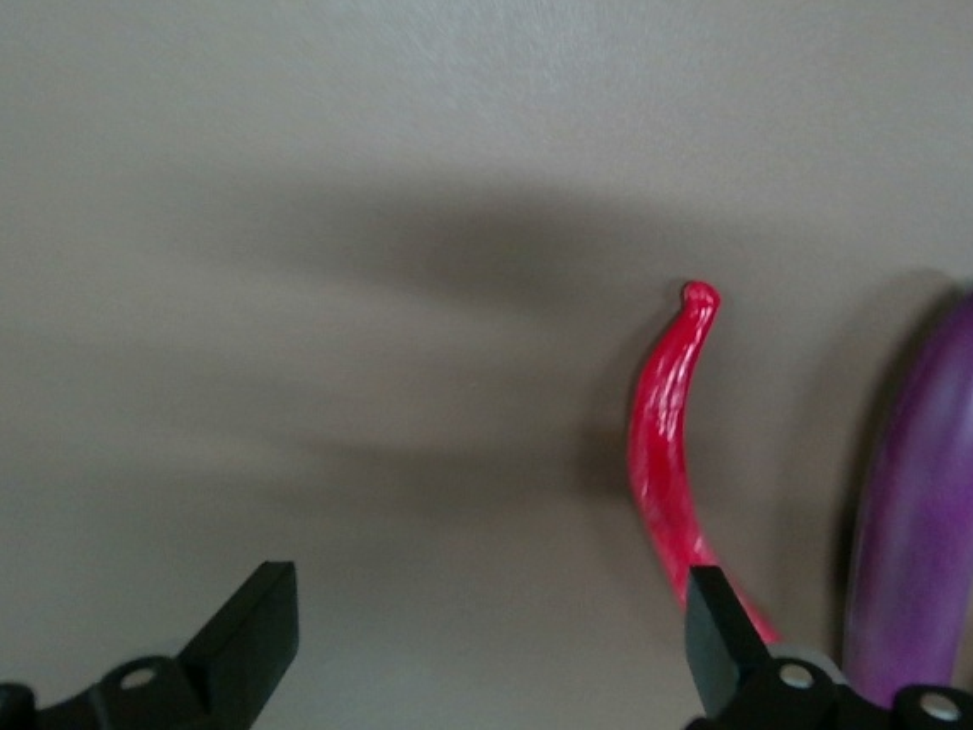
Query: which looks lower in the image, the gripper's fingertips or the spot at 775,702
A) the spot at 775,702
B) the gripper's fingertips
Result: A
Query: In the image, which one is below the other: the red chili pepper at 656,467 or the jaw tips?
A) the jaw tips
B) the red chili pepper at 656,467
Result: A
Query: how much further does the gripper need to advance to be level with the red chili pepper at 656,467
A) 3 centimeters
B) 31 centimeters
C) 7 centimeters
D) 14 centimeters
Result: C
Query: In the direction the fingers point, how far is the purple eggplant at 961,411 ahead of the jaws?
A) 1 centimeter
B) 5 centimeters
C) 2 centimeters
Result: B
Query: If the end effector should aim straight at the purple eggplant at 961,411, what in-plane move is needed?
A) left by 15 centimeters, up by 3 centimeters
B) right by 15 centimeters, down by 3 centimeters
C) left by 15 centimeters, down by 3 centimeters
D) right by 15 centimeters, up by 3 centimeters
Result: D
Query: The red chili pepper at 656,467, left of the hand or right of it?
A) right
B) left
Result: A
